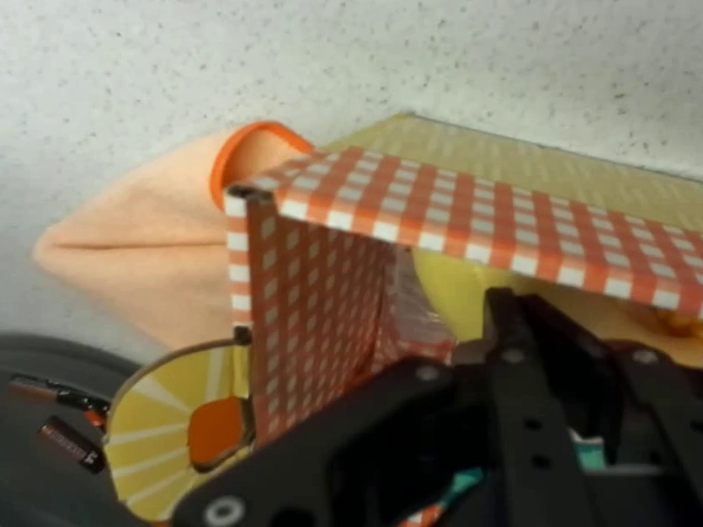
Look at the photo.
(1) camera to the point at [90, 361] distance pls
Give it in centimetres.
Solution: around 37.1 centimeters
(2) As seen in the photo, which lies farther from the camera: the point at [272, 470] or the point at [94, 109]?
Solution: the point at [94, 109]
(3) Is the point at [511, 364] nearer to the camera than the point at [620, 125], or the other way round?
Solution: the point at [511, 364]
